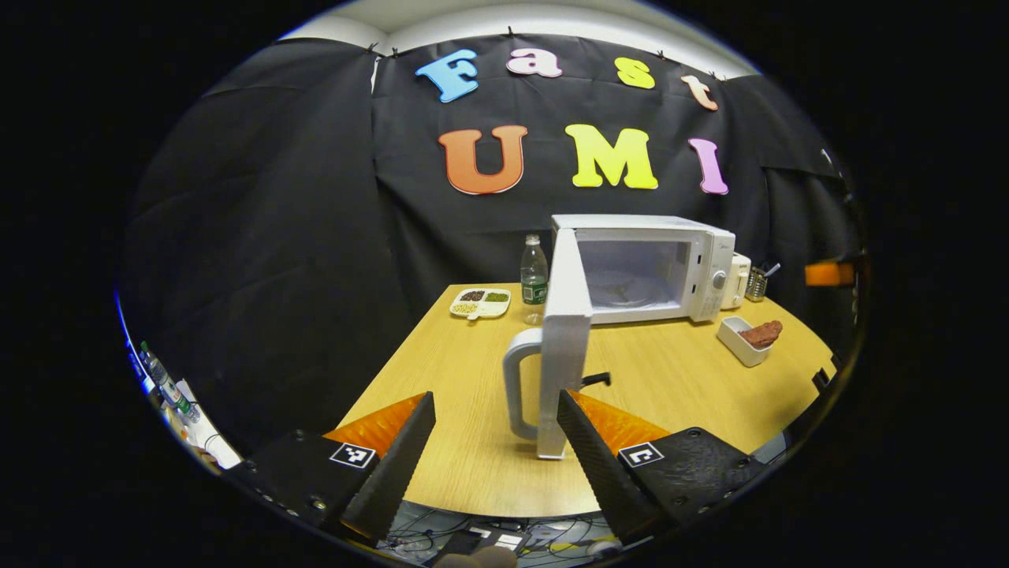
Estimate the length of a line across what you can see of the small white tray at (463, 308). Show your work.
Actual size ≈ 15.0 cm
Edges: (451, 304), (509, 304)
Apparent size = 509 - 451 = 58 px
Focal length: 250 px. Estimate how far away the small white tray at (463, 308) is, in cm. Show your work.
Distance = focal length × actual size / apparent size = 250 × 15.0 / 58 = 64.7 cm
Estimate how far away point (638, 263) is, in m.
0.595
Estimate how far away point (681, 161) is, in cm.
67.8
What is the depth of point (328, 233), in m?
0.615
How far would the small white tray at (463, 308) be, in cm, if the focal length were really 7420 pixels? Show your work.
Distance = focal length × actual size / apparent size = 7420 × 15.0 / 58 = 1919.0 cm
